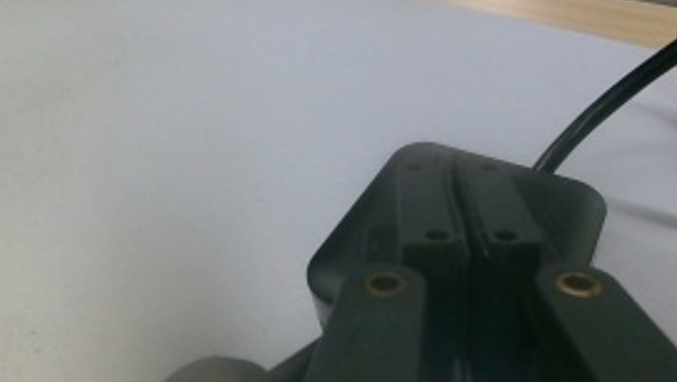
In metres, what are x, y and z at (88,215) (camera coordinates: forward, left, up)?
(0.242, 0.104, -0.010)

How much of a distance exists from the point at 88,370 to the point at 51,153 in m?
0.14

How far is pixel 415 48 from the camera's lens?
0.30m

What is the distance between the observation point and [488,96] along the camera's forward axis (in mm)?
260

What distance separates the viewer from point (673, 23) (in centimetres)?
31.5

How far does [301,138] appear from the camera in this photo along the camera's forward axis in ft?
0.85

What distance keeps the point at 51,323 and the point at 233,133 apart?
0.11m

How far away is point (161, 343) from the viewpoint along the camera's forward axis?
189 millimetres

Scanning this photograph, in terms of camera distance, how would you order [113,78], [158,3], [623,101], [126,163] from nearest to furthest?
[623,101], [126,163], [113,78], [158,3]

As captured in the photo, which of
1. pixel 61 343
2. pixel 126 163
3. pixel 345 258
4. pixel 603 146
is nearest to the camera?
pixel 345 258

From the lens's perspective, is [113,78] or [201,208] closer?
[201,208]

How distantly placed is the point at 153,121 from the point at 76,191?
5.3 cm

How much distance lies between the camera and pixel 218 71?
31.5 cm

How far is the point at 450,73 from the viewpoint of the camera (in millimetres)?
280

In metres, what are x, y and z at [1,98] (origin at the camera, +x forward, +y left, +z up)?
(0.328, 0.190, 0.053)

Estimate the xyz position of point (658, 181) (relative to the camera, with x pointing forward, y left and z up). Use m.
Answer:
(0.205, -0.129, 0.004)

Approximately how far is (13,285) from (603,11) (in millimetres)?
357

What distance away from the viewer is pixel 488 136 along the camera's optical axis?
0.24m

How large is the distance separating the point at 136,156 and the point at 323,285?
185mm

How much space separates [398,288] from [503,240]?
0.064 ft

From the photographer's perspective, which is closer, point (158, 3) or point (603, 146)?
point (603, 146)

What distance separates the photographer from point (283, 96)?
0.29m

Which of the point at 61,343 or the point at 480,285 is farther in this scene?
the point at 61,343
